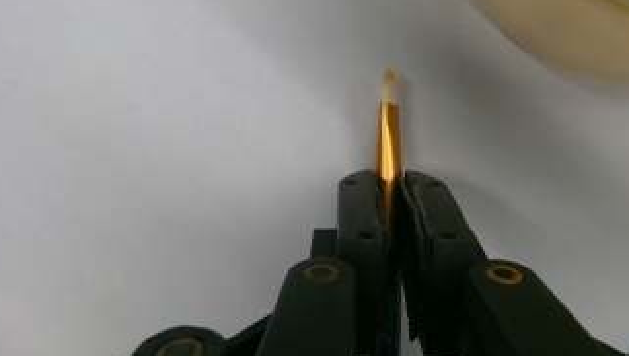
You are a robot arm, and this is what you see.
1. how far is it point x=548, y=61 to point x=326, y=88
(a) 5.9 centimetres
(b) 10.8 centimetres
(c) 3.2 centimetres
a
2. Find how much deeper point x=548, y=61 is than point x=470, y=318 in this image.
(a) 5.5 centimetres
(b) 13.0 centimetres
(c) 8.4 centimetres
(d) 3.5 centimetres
d
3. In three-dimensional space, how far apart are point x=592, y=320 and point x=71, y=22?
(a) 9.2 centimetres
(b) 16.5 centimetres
b
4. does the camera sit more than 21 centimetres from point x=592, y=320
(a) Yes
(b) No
b
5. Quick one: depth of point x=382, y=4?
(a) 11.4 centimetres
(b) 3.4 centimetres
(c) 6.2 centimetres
a
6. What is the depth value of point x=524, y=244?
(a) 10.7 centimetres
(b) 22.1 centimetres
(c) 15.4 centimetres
a
